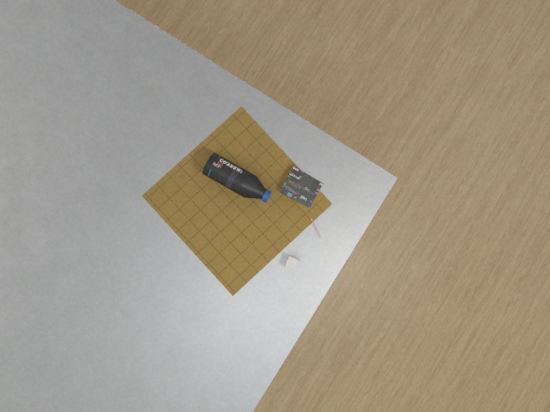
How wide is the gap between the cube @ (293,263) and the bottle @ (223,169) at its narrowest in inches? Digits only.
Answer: 5.3
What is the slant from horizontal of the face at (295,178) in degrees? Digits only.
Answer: 13
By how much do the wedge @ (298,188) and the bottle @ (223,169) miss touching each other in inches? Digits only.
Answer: 0.8
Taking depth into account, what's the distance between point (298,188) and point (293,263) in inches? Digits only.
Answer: 7.0
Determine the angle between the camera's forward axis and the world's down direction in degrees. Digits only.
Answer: 3
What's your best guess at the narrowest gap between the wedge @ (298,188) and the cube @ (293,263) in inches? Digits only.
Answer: 4.8
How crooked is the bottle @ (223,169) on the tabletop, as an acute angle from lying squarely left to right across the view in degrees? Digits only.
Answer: 30
